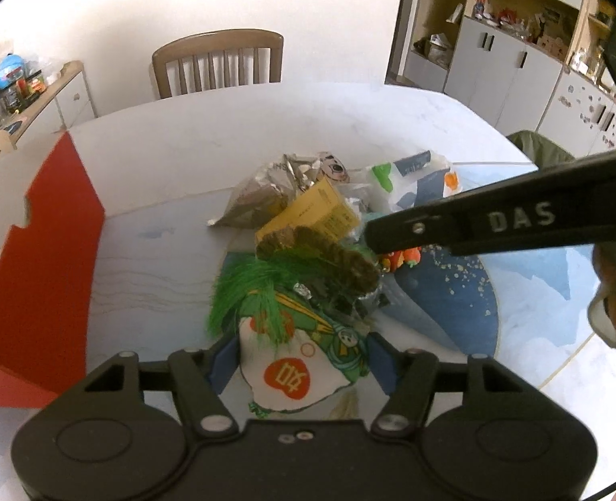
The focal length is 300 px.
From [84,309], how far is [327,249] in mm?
199

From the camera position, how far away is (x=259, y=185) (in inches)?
8.59

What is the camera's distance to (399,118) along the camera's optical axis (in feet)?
1.43

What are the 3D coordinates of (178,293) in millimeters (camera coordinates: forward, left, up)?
(218, 101, -32)

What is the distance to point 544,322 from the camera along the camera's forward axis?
0.22 m

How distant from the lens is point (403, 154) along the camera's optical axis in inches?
14.36

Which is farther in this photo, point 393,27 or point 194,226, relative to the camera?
point 393,27

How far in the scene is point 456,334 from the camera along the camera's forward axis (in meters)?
0.21

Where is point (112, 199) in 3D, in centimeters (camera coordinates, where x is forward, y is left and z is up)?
(28.1, 21.8, 6.1)

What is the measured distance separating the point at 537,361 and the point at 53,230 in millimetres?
414

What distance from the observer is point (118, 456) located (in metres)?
0.04

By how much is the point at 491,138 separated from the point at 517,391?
540 mm

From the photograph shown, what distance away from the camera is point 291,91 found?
0.47 meters

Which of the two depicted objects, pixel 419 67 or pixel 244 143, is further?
pixel 419 67

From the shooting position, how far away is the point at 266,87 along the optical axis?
471 millimetres

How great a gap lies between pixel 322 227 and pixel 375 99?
0.39m

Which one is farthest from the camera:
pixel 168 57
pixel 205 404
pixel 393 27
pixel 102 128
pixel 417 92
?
pixel 393 27

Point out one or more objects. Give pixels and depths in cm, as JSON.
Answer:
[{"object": "printed pouch", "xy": [298, 373], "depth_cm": 12.7}]
